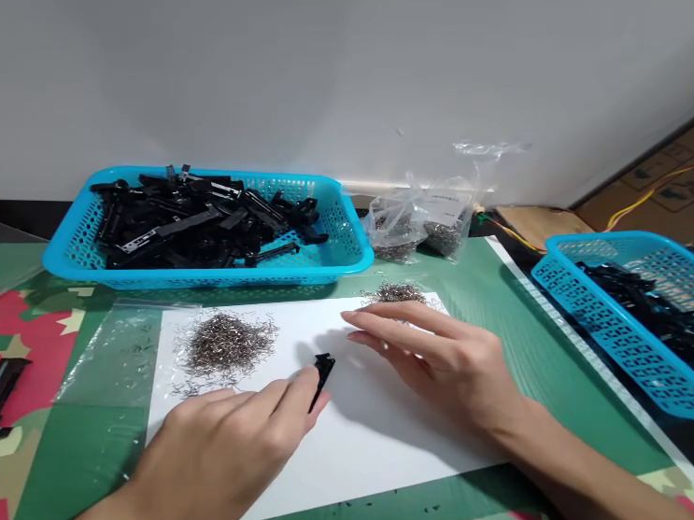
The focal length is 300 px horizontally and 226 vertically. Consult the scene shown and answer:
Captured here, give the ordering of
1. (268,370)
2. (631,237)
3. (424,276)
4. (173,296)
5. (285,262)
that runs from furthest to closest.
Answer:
(631,237) > (424,276) > (285,262) > (173,296) > (268,370)

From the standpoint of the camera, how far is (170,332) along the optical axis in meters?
0.247

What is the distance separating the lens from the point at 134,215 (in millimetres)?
286

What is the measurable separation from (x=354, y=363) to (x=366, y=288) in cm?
11.5

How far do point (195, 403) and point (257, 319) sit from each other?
0.121m

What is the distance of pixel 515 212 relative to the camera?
0.554 metres

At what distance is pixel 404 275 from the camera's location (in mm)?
378

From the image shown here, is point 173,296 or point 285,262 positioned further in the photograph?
point 285,262

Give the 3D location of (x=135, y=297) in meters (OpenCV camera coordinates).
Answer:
(-0.204, 0.048, 0.268)

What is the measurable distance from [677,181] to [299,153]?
0.512 metres

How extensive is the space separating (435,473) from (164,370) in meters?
0.240

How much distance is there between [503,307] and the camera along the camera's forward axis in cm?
37.3

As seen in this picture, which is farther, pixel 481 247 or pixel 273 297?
pixel 481 247

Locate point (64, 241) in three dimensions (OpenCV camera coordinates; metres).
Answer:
(-0.238, -0.021, 0.233)

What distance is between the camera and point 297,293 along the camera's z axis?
0.317 m

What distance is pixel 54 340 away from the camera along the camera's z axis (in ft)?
0.720

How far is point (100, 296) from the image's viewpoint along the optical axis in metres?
0.259

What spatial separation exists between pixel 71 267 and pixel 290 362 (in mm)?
213

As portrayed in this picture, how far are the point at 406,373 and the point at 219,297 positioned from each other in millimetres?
199

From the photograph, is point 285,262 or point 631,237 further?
point 631,237

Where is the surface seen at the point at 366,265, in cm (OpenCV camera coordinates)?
(1.9, 0.8, 30.2)

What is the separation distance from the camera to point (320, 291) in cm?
32.6

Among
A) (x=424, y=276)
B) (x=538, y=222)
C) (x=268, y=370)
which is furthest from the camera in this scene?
(x=538, y=222)
